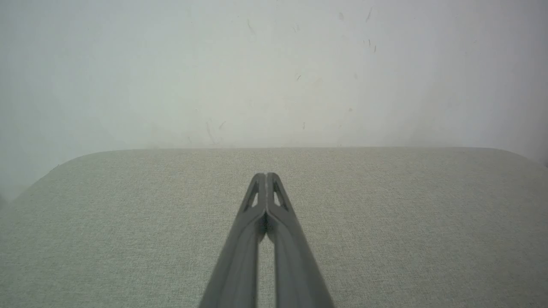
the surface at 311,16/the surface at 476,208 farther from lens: the surface at 311,16
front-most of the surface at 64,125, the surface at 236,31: the surface at 236,31
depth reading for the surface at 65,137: 57 centimetres
